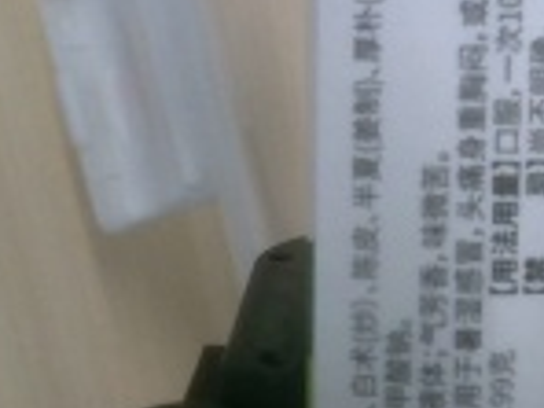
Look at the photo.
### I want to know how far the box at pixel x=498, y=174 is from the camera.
approx. 6.4 cm

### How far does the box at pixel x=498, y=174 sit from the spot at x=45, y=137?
approx. 23.0 cm

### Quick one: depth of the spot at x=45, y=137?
approx. 27.4 cm

